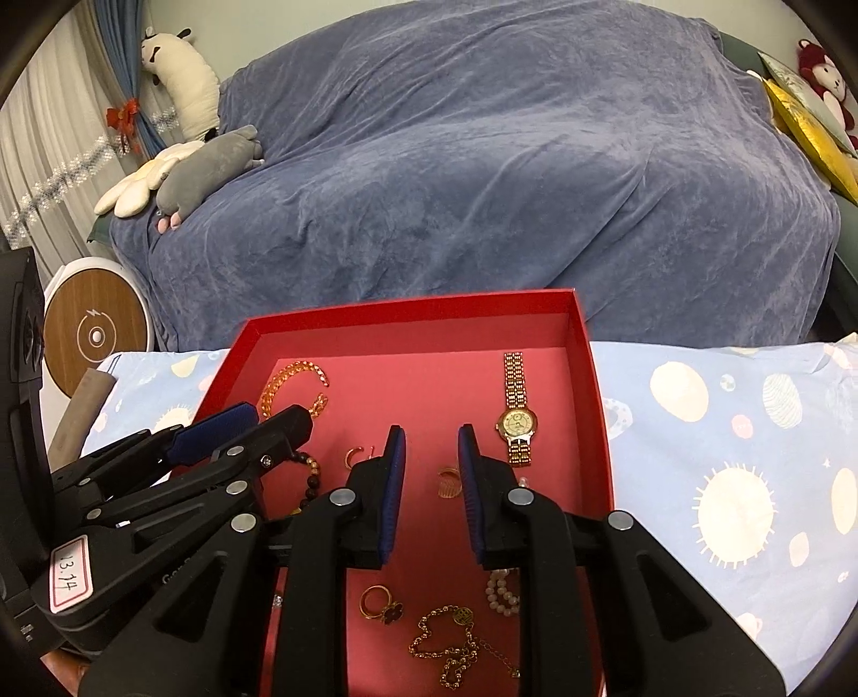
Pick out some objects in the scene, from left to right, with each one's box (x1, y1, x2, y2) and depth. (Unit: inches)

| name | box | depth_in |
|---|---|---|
| gray plush toy | [156, 125, 263, 233] | 32.1 |
| red box | [197, 290, 613, 697] | 8.8 |
| gold ring | [359, 585, 404, 625] | 4.9 |
| gold ring | [438, 468, 462, 499] | 6.6 |
| pearl bracelet | [485, 569, 520, 617] | 4.7 |
| gold wristwatch | [495, 352, 537, 467] | 6.9 |

